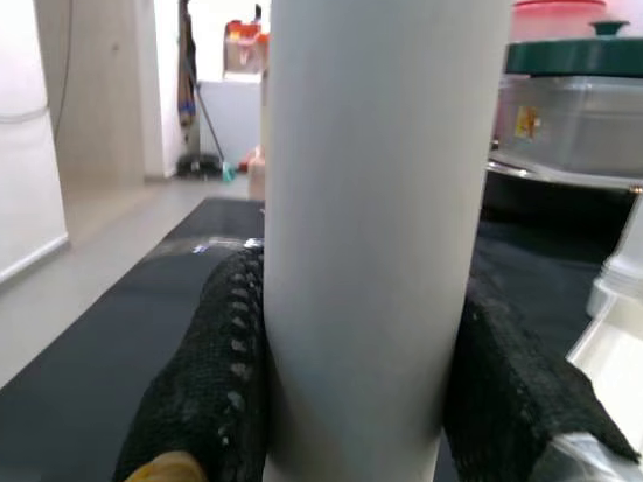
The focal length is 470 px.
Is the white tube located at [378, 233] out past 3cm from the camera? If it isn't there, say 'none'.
Yes.
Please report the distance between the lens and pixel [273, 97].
About 6.5cm.
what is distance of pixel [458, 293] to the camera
About 6.8cm.
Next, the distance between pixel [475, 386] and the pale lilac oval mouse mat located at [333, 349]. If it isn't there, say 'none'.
none
